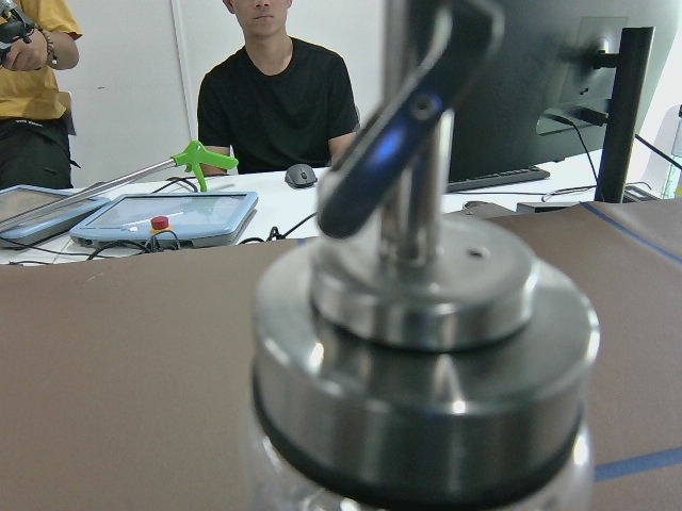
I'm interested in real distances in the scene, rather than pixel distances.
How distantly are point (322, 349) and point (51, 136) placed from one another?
1557 millimetres

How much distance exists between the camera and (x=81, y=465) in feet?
1.01

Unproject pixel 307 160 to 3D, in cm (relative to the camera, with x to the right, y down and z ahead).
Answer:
(-10.4, -27.9, 146.7)

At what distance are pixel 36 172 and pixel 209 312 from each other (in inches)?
42.38

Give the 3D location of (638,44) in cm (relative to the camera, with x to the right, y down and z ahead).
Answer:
(40.7, -28.8, 67.3)

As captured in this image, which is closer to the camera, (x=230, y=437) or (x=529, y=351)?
(x=529, y=351)

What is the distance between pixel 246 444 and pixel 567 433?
0.23m

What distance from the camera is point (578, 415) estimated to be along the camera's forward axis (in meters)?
0.14

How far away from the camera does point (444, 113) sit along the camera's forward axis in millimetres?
117

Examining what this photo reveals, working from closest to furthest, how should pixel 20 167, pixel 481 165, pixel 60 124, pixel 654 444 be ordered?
pixel 654 444 → pixel 481 165 → pixel 20 167 → pixel 60 124

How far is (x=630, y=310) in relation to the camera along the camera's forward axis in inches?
17.82

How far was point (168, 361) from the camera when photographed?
0.40 meters

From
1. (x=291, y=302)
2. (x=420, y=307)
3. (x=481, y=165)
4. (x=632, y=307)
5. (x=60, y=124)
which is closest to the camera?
(x=420, y=307)

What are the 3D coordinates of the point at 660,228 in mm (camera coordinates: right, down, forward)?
(401, -32, 621)

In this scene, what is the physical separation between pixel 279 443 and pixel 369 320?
1.73 inches

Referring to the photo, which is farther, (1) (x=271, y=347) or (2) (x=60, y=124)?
(2) (x=60, y=124)

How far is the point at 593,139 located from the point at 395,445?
85.5cm

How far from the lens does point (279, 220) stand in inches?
37.36

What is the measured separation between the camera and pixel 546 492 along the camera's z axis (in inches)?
5.63

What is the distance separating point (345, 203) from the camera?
12.1 cm

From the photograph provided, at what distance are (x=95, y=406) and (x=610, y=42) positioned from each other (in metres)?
0.81

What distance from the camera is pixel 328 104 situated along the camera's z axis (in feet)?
4.68
